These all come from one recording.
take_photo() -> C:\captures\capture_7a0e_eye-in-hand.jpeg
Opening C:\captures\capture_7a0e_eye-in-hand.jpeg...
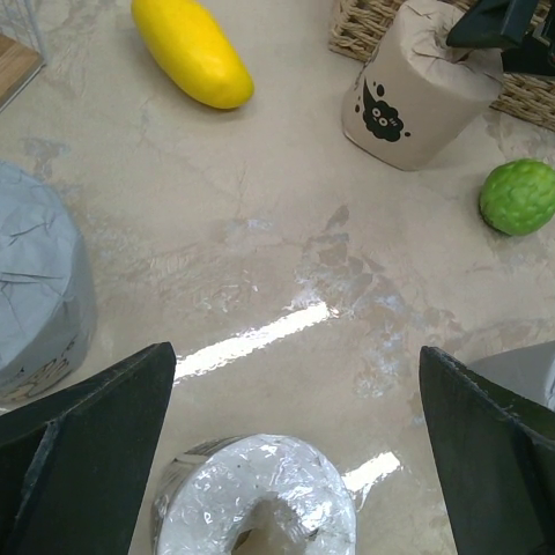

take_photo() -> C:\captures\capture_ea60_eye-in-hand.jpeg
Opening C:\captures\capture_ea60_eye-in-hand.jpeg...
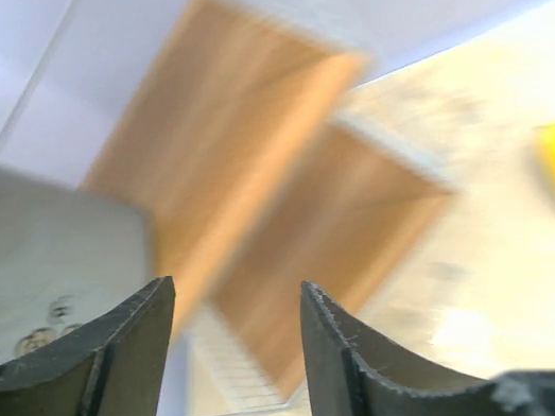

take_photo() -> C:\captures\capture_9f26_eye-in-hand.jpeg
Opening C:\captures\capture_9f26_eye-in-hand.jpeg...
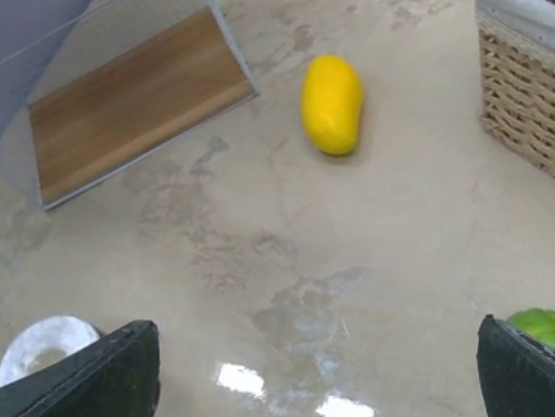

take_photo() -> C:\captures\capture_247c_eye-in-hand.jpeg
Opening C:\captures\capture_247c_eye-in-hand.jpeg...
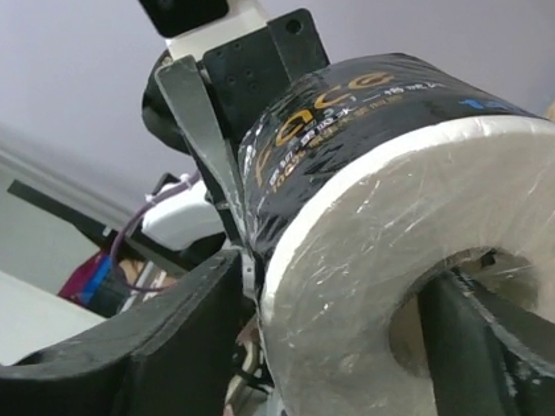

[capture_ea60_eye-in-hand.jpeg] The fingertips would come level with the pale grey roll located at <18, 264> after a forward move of 42 millimetres.
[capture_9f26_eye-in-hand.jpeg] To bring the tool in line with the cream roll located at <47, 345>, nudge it left.
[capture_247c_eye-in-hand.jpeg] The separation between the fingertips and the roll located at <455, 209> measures 47 millimetres.
